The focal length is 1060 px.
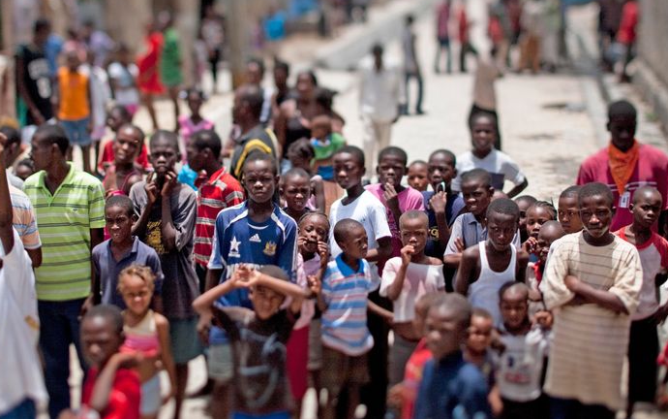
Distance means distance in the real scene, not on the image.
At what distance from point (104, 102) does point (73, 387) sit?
4.86 metres

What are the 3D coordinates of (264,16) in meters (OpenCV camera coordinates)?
(-2.01, -5.61, 30.56)

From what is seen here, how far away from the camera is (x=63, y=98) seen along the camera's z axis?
10646 millimetres

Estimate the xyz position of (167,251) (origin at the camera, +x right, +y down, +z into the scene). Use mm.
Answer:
(-981, 249, 6232)

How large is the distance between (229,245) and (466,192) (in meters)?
1.57

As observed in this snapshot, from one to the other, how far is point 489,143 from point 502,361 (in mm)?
2937

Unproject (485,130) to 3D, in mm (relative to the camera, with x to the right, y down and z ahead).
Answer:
(1138, -593, 7957)

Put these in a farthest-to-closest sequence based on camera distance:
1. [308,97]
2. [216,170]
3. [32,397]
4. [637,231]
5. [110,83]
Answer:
[110,83], [308,97], [216,170], [637,231], [32,397]

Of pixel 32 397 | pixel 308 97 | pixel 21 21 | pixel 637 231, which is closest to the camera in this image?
pixel 32 397

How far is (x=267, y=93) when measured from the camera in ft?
37.5

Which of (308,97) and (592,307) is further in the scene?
(308,97)

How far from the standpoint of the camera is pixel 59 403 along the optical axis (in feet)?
19.1

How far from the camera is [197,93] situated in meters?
9.94

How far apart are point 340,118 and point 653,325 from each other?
4978mm

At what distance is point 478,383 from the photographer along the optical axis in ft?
14.9

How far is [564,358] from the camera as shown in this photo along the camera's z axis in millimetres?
5179

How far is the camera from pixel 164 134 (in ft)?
23.6

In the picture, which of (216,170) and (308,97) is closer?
(216,170)

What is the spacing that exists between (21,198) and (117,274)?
0.66m

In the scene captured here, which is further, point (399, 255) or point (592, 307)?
point (399, 255)

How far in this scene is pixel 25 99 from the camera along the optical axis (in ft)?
36.1

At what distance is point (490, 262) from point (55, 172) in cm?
252

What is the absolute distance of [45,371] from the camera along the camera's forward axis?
5807 mm
